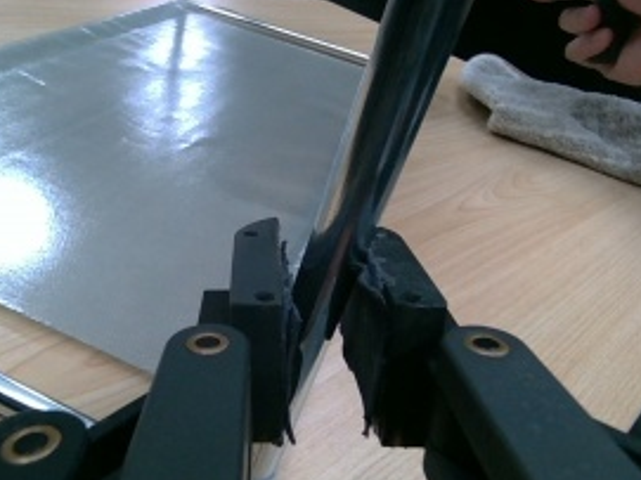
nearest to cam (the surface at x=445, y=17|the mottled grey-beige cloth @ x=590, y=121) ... the surface at x=445, y=17
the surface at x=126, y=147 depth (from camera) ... 28.2 cm
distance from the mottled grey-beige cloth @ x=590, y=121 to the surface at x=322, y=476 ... 40.4 cm
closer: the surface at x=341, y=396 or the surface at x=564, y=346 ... the surface at x=341, y=396
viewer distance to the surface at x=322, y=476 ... 15.6 cm
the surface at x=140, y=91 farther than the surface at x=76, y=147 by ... 8.1 cm
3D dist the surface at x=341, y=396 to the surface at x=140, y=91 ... 26.6 cm
